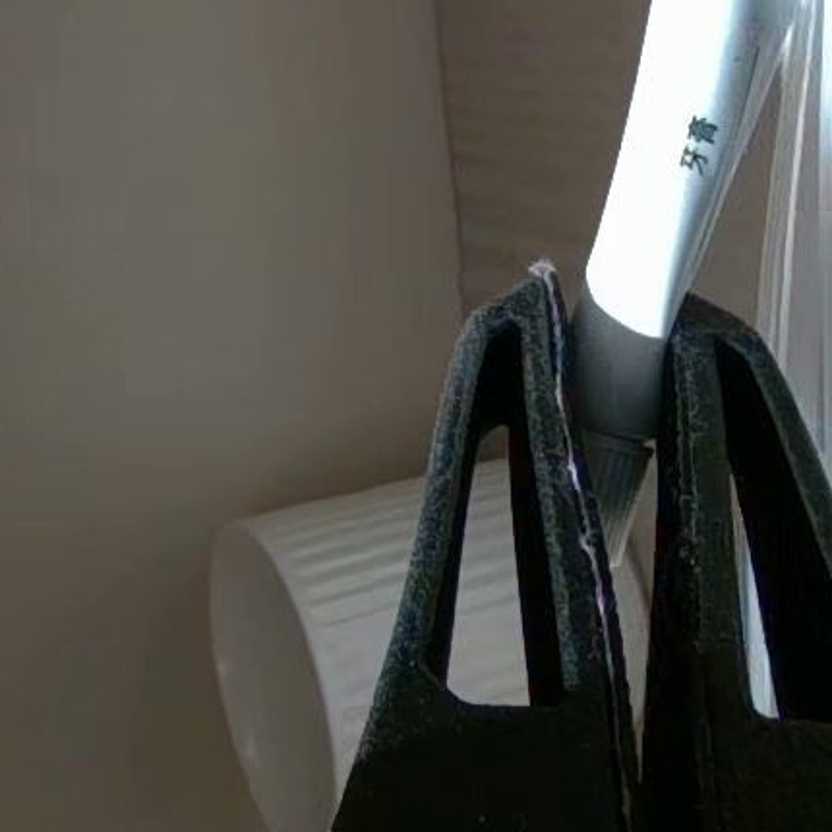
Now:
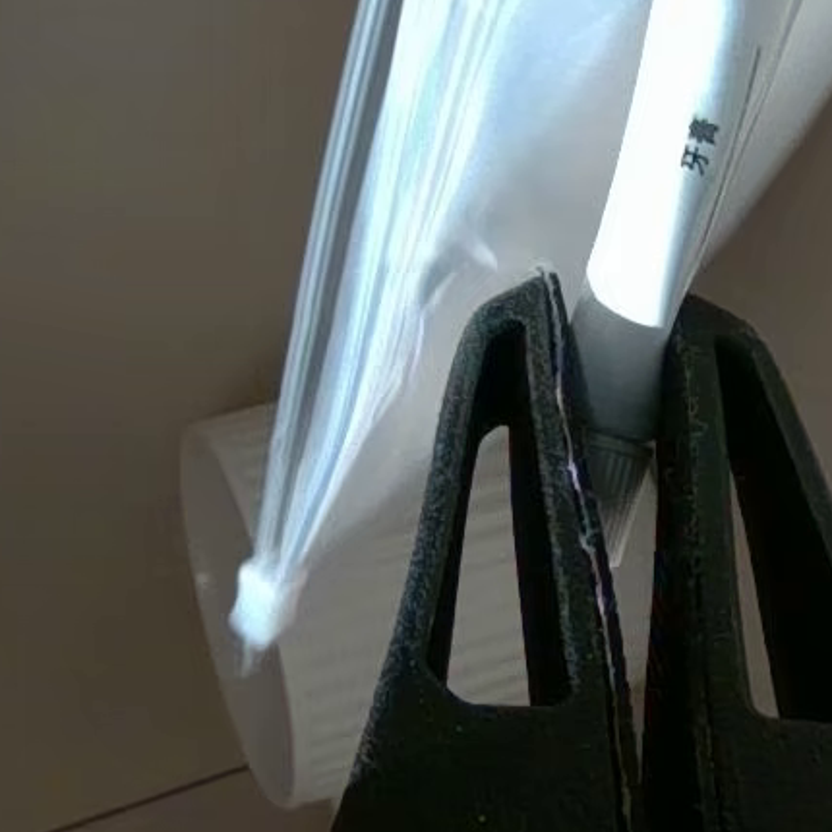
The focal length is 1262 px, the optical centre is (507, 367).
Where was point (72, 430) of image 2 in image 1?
[107, 537]
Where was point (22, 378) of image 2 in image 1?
[65, 490]
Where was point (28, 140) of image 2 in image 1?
[78, 280]
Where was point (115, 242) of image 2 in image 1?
[149, 369]
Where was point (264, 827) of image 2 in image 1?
out of view
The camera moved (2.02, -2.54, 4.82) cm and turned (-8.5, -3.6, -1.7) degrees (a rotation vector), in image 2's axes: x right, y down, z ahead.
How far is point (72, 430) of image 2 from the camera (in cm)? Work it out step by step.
In image 1: (107, 537)
Lens distortion: small
Without the rotation = (107, 537) rotated by (8.5, 3.6, 1.7) degrees = (194, 337)
Shift in x = 194 - 72 = 122 px
Pixels from centre = 194 - 507 = -313 px
Depth = (focal length * move right - pixels from centre * move ahead) / shift = (1262 * 2.02 - (-313) * 4.82) / 122 = (2549.24 - (-1508.66)) / 122 = 4057.9 / 122 = 33.3 cm
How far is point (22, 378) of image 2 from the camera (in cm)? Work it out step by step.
In image 1: (65, 490)
Lens distortion: small
Without the rotation = (65, 490) rotated by (8.5, 3.6, 1.7) degrees = (153, 290)
Shift in x = 153 - 22 = 131 px
Pixels from centre = 153 - 507 = -354 px
Depth = (focal length * move right - pixels from centre * move ahead) / shift = (1262 * 2.02 - (-354) * 4.82) / 131 = (2549.24 - (-1706.28)) / 131 = 4255.52 / 131 = 32.5 cm
